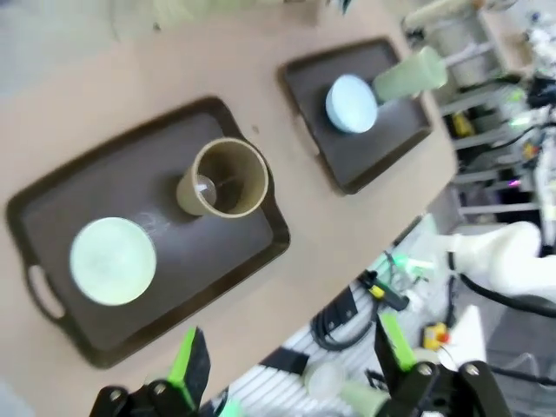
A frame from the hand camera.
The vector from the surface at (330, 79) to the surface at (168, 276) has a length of 50.0 centimeters.
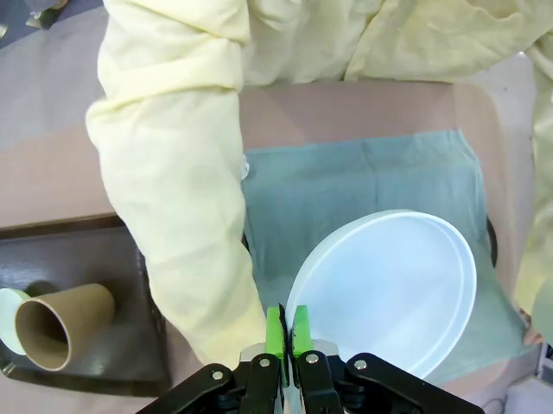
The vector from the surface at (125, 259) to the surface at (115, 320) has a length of 9.6 centimeters.
